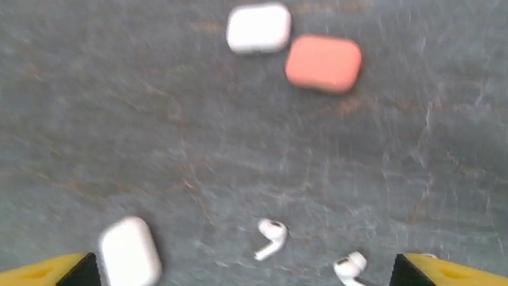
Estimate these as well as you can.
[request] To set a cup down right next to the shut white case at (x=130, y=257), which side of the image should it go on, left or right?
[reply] Left
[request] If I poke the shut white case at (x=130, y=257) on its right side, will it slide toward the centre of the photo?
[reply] No
